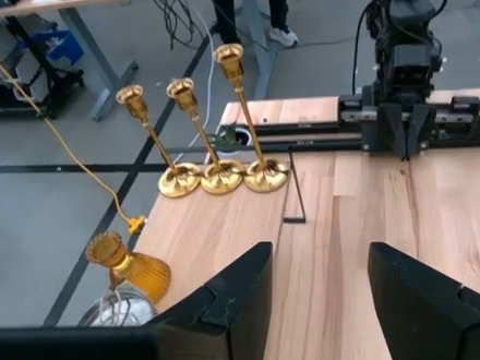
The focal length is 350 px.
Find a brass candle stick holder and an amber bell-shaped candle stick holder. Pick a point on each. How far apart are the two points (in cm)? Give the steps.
Brass candle stick holder: at (267, 172), depth ≈ 50.8 cm
Amber bell-shaped candle stick holder: at (139, 267), depth ≈ 40.8 cm
Gap across the image ≈ 18.5 cm
Depth gap = 50.8 − 40.8 = 10.0 cm
Total distance = √(gap across the image² + depth gap²) = √(18.5² + 10.0²) = 21.0 cm
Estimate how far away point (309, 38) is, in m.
2.78
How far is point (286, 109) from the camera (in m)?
0.85
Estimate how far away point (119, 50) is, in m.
3.13
